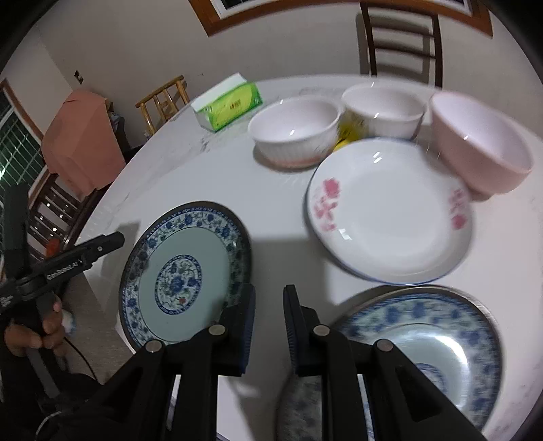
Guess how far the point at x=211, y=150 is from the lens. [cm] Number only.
35.4
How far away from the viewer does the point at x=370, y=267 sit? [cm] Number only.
15.7
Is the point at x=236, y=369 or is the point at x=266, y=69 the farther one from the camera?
point at x=266, y=69
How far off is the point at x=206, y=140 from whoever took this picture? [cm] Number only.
38.8
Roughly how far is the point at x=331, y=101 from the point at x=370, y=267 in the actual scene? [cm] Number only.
20.4
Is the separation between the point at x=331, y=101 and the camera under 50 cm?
yes
